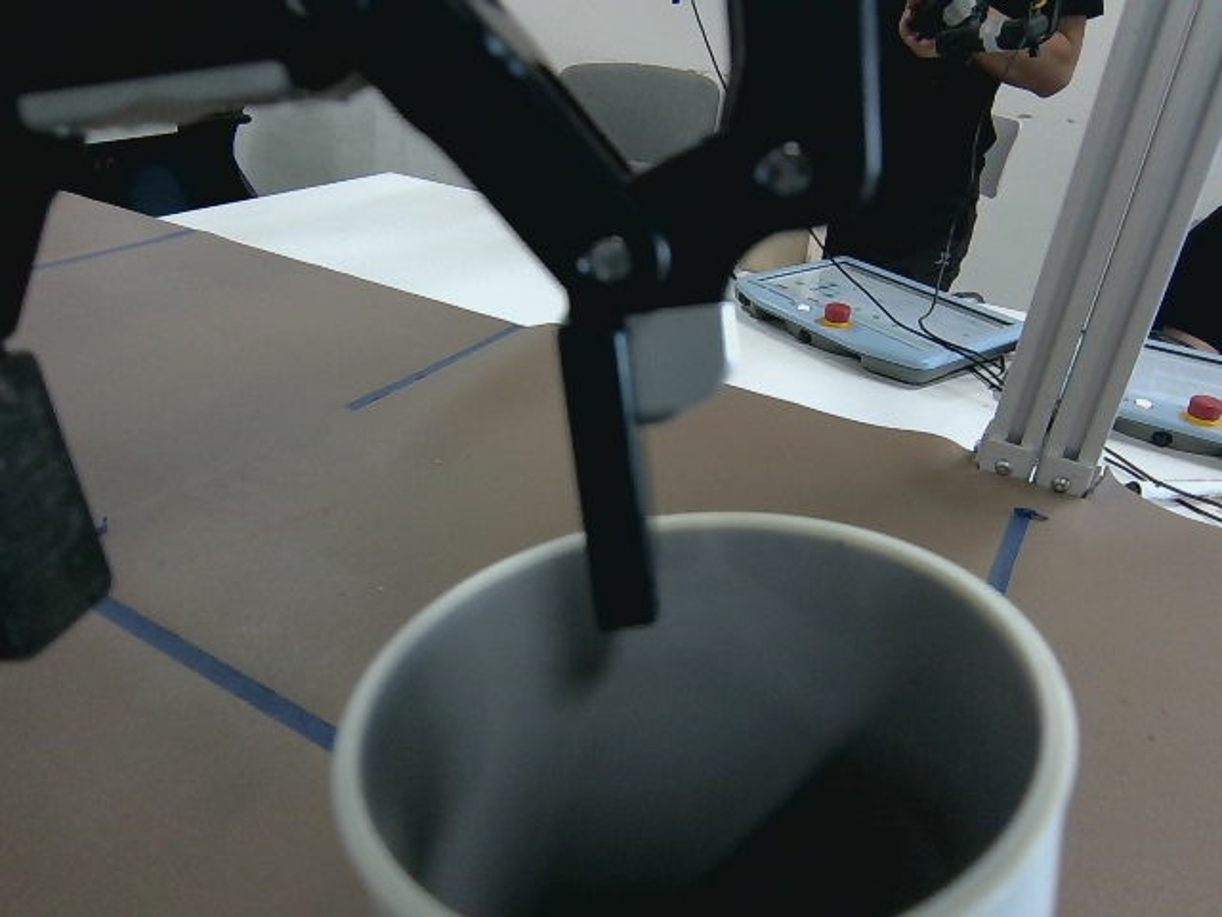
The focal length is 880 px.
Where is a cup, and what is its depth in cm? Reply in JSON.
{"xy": [833, 730], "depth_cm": 13.2}
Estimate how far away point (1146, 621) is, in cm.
43.8
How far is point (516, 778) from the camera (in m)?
0.129
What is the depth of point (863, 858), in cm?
13.5
